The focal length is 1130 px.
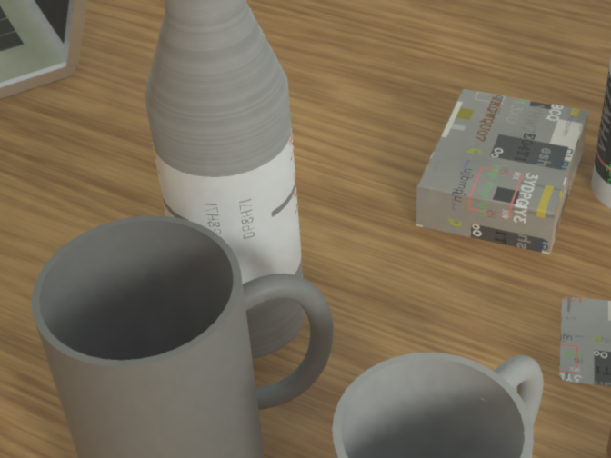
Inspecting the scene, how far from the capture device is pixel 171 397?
0.413 metres

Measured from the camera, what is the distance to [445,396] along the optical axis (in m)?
0.427

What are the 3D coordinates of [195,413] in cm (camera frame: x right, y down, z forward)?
(-4.1, 6.9, 42.5)

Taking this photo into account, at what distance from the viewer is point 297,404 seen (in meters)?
0.521

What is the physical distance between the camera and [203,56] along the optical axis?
1.435 feet

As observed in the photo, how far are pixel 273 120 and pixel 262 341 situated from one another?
0.124m

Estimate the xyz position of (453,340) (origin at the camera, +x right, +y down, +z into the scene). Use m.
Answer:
(0.071, 0.054, 0.545)

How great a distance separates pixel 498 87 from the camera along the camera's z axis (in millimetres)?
693

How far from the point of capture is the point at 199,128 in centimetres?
44.9

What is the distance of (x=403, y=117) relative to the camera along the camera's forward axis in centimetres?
67.6

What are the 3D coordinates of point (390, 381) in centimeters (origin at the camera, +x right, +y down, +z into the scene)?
(3.1, 5.6, 41.9)

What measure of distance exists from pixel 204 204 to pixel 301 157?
0.603ft

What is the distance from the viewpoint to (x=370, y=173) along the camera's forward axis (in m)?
0.640

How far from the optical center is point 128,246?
1.512ft

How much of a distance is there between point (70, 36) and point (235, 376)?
34.5cm

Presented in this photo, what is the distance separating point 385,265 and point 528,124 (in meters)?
0.115
